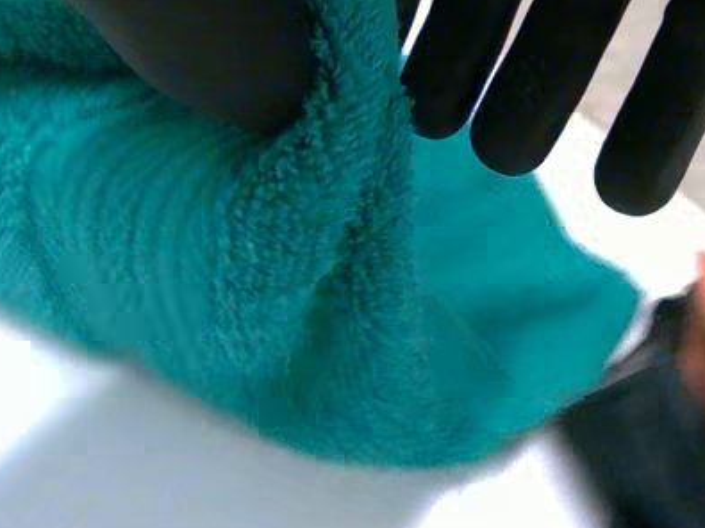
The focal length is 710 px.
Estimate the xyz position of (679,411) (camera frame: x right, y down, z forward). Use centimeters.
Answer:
(8.8, 4.0, 18.5)

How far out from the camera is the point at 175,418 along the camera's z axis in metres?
0.181

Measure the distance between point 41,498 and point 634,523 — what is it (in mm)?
156

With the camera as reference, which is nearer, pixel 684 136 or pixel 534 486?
pixel 684 136

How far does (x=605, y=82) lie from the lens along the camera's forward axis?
557 millimetres

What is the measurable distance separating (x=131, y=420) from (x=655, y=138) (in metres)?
0.133

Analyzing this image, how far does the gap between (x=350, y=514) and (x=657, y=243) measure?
0.337 m

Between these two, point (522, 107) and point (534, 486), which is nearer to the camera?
point (522, 107)

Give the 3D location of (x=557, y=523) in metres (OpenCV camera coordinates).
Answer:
(0.063, 0.079, 0.218)

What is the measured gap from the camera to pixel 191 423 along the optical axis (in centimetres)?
18.3

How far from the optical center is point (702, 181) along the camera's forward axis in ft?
1.808

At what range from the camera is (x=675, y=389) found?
186 millimetres

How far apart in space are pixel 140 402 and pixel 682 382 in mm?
140

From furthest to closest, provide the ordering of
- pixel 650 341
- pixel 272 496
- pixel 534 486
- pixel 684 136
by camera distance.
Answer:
pixel 650 341 > pixel 534 486 > pixel 272 496 > pixel 684 136

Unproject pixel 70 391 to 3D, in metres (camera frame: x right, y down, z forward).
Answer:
(-0.065, 0.029, 0.173)

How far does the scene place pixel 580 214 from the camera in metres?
0.411

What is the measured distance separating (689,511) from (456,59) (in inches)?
5.27

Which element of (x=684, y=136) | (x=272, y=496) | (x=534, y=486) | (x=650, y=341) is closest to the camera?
(x=684, y=136)

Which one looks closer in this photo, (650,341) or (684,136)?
(684,136)

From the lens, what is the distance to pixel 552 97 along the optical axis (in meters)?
0.123

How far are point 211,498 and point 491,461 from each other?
92 millimetres

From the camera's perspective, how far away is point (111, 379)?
18.0cm

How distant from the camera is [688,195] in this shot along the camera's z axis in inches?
22.10
